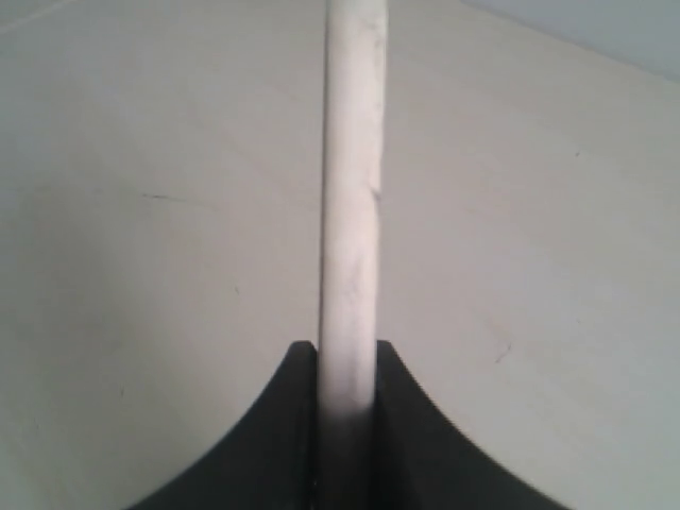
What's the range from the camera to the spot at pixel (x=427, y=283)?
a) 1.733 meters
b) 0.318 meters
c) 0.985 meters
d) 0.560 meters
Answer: b
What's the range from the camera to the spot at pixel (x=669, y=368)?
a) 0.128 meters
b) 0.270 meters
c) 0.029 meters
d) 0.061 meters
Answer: b
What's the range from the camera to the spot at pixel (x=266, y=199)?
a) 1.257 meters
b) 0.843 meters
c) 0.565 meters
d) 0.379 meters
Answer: d
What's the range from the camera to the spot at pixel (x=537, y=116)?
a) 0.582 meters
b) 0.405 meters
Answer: b
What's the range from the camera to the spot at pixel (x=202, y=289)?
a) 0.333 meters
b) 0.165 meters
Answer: a
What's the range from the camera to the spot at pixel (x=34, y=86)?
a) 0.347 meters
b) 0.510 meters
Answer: b
